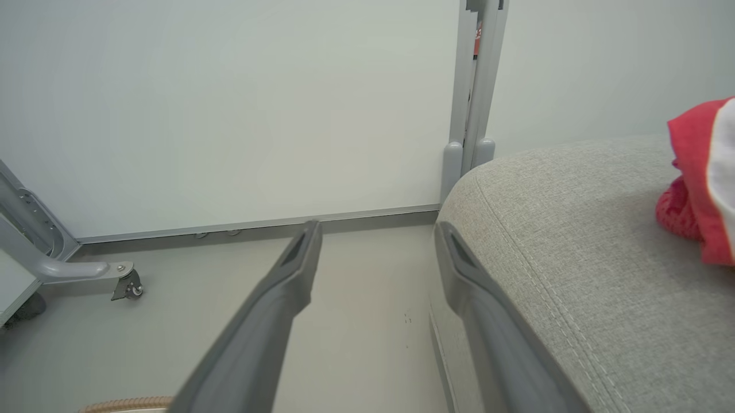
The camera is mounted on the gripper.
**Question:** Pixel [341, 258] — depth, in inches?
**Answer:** Maybe 26.2 in.

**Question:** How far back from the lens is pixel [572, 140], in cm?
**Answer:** Depth: 59.6 cm.

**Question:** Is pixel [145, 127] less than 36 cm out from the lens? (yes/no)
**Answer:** no

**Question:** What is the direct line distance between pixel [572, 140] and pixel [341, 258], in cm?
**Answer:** Just about 57.1 cm.

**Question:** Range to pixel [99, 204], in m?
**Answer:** Roughly 0.631 m.

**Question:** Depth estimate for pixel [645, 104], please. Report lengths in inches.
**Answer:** Pixel [645, 104] sits about 21.7 in away.

